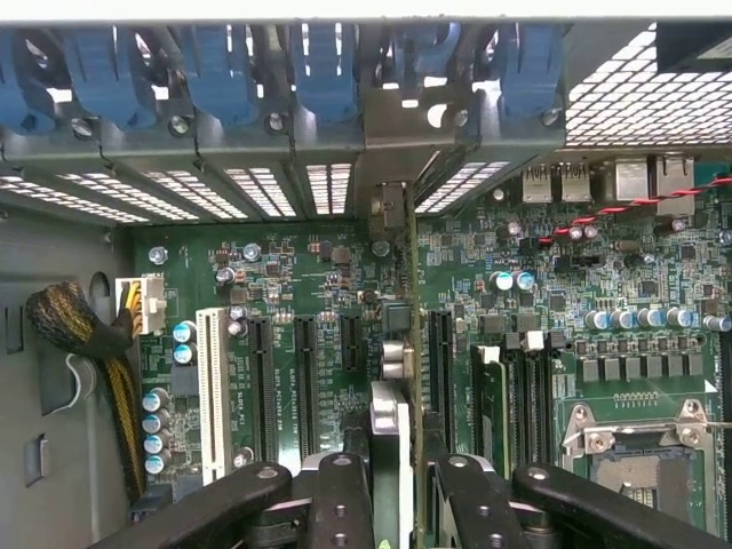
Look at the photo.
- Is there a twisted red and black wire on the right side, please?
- Yes, a twisted red and black wire runs in from the right edge.
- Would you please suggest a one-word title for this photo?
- Motherboard
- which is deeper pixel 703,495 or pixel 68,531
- Pixel 703,495 is further.
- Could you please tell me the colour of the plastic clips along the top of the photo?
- Blue
